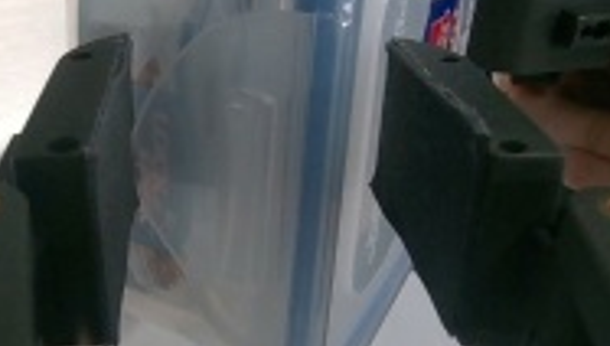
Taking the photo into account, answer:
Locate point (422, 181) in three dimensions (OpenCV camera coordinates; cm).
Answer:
(1.6, 0.1, 10.0)

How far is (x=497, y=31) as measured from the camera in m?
0.17

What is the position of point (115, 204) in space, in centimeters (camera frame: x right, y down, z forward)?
(-2.5, 0.4, 9.0)

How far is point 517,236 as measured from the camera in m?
0.09

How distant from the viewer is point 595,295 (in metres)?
0.07

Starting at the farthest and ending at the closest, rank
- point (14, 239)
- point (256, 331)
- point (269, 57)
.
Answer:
point (256, 331), point (269, 57), point (14, 239)

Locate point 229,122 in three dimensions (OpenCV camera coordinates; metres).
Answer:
(-0.013, -0.008, 0.117)

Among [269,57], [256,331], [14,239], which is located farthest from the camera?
[256,331]

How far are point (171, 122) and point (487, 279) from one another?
6.2 cm

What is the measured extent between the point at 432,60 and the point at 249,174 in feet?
0.12

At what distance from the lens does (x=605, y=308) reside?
71mm

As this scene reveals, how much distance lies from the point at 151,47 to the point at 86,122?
1.82 inches

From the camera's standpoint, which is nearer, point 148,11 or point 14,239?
point 14,239

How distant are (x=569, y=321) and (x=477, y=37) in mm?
110

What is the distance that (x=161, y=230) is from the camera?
0.443ft

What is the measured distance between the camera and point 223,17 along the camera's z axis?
11.2 centimetres

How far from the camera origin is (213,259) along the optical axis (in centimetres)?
12.9

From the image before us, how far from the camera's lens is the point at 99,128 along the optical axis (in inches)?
3.25

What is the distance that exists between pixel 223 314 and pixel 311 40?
0.06 meters

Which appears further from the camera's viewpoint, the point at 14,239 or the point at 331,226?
the point at 331,226

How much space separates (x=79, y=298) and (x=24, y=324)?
24 mm

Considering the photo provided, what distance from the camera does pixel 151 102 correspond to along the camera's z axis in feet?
0.42
